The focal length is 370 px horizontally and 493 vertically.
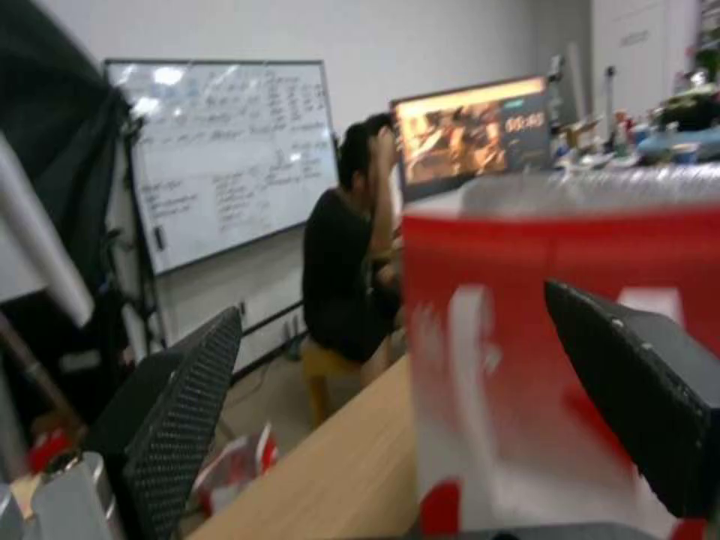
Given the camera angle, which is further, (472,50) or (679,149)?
(472,50)

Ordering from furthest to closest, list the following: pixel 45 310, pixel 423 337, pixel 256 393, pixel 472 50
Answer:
1. pixel 472 50
2. pixel 256 393
3. pixel 45 310
4. pixel 423 337

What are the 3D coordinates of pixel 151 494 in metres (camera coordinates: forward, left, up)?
(0.075, 0.043, -0.035)

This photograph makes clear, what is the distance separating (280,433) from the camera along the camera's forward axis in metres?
2.084

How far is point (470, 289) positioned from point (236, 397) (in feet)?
8.302

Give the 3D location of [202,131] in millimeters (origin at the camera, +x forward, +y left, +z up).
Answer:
(2249, 969, 656)

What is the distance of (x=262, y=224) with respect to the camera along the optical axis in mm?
2572

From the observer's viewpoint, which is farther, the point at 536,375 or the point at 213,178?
the point at 213,178

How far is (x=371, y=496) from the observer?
1.606 feet

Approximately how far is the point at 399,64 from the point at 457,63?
42.97 inches

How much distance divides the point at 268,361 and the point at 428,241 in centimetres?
277.2

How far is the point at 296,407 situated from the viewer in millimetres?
2278

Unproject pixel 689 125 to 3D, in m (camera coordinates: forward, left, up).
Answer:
(2.058, -1.886, 0.629)

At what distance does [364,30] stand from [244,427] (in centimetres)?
268.3

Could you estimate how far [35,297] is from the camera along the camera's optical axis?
1.974 meters

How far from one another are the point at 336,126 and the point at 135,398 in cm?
316.1

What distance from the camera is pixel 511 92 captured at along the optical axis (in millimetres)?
1373

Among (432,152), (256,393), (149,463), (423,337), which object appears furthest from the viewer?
(256,393)

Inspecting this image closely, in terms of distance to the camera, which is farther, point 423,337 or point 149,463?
point 423,337

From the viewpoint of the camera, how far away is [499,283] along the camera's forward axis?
25.0cm

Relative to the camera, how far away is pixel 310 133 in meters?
2.831

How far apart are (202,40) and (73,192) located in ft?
5.833

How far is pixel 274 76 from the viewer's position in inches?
102.17
